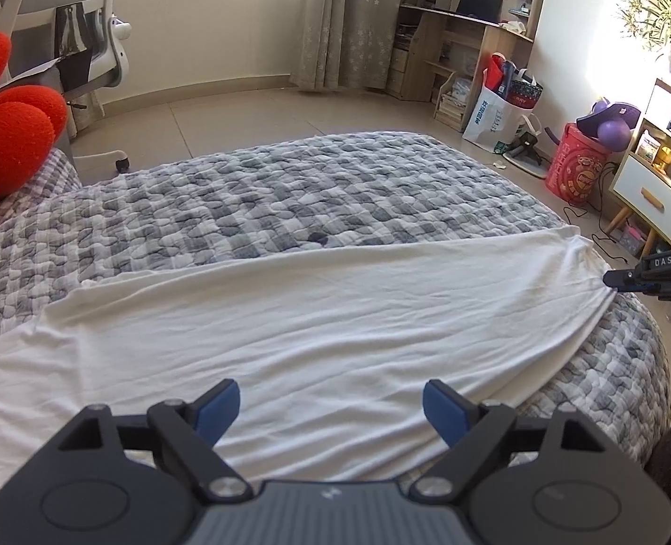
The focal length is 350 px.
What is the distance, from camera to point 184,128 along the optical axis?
150.0cm

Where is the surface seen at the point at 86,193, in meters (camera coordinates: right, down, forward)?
(-0.264, -0.090, 0.302)

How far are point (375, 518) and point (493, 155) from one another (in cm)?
197.7

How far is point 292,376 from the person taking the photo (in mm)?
181

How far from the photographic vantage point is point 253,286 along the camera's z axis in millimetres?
225

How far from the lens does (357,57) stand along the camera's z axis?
78.69 inches

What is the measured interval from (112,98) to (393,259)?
2.204 metres

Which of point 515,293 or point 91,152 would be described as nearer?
point 515,293

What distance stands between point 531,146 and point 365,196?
5.781ft

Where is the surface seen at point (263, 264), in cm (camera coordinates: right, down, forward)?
(-4.7, -0.5, 23.0)

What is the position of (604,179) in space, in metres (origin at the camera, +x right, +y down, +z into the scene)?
(1.322, -0.490, 1.320)

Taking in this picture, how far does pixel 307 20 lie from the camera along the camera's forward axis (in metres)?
1.716

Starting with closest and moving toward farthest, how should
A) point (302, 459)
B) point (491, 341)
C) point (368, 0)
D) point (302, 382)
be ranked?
point (302, 459), point (302, 382), point (491, 341), point (368, 0)

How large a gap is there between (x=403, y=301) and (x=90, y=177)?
136.6 centimetres

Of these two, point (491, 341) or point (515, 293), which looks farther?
point (515, 293)

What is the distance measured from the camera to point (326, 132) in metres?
1.564

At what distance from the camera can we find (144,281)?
0.700 ft

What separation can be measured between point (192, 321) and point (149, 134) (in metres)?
1.638

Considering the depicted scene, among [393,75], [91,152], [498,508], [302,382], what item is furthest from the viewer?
[393,75]

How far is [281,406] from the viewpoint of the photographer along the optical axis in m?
0.167

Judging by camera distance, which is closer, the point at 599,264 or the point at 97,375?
the point at 97,375

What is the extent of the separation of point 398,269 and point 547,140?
1.885 meters

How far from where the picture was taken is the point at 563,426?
71mm
